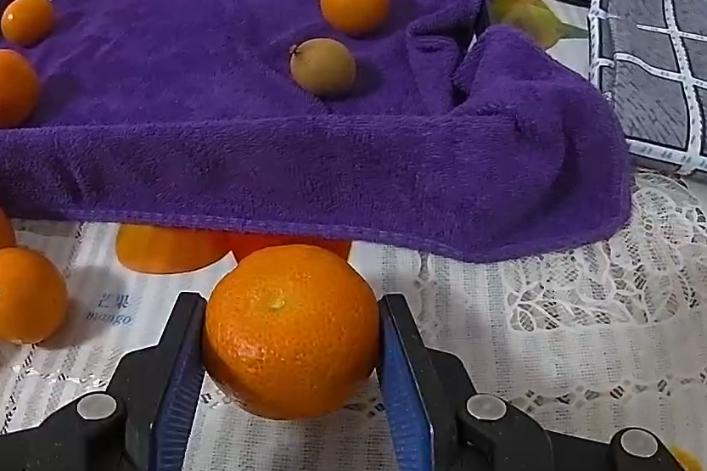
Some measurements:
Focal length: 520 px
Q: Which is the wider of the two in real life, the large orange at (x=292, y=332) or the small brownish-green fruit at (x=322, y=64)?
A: The large orange
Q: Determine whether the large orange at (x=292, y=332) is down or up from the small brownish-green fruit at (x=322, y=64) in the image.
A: Down
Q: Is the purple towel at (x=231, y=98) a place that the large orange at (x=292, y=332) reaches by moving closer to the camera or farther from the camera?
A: Farther
